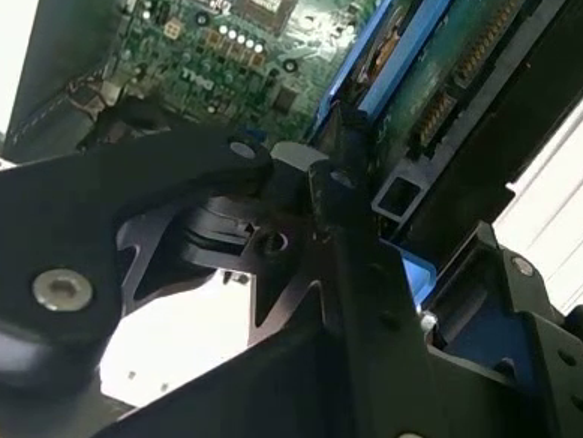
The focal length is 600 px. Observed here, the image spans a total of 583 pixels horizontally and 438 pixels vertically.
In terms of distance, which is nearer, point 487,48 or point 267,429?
point 267,429

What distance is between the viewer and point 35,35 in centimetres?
34.3

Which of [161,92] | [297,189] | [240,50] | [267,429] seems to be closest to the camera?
[267,429]

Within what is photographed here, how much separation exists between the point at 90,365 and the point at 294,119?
436mm

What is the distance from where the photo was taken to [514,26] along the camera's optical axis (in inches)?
4.50

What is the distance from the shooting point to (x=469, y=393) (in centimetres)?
8.3

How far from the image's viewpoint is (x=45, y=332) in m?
0.07

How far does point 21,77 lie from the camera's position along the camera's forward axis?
1.162 ft

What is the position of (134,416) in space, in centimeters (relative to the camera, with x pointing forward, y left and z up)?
(6.5, 1.6, -2.1)

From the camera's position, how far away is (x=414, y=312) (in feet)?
0.28

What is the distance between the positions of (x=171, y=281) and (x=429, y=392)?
1.98 inches

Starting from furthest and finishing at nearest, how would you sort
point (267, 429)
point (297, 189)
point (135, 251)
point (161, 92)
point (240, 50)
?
point (161, 92)
point (240, 50)
point (297, 189)
point (135, 251)
point (267, 429)

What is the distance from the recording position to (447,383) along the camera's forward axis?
0.08 meters

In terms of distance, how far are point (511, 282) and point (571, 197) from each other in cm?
45.8

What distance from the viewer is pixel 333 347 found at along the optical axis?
7.7 centimetres

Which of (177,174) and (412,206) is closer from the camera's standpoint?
(177,174)

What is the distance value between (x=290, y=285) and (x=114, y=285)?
0.122 feet

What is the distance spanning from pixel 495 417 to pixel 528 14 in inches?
3.07

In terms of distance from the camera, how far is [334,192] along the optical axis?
0.358ft

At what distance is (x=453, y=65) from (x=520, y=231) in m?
0.46

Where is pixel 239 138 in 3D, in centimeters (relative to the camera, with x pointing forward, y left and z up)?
(11.3, 1.0, 1.5)

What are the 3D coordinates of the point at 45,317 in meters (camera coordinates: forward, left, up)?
(0.067, 0.026, -0.010)

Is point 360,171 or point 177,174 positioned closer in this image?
point 177,174
